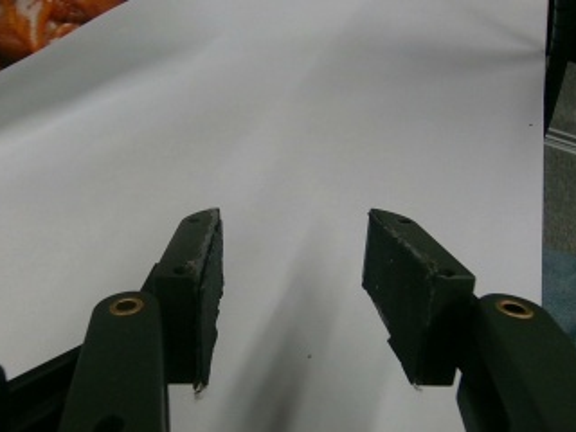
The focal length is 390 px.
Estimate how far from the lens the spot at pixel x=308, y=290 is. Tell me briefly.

In camera coordinates, the spot at pixel x=308, y=290 has a depth of 6.1 inches.

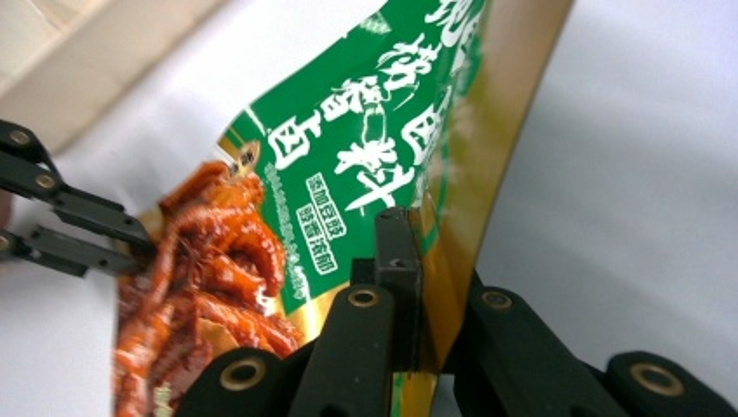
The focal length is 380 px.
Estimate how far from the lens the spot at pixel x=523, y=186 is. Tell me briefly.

In camera coordinates, the spot at pixel x=523, y=186 has a depth of 5.2 inches.

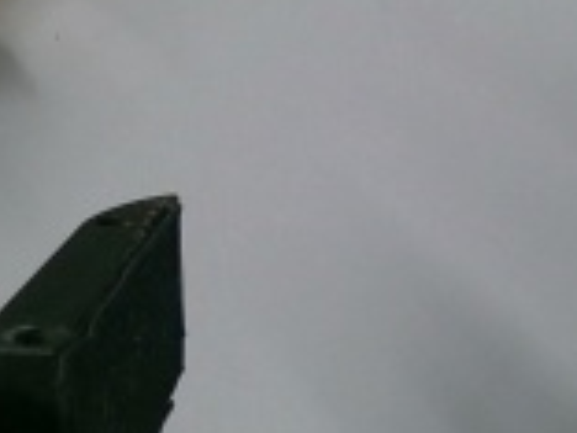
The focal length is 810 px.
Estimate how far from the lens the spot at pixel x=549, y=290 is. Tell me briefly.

In camera coordinates, the spot at pixel x=549, y=290 has a depth of 6.9 inches.

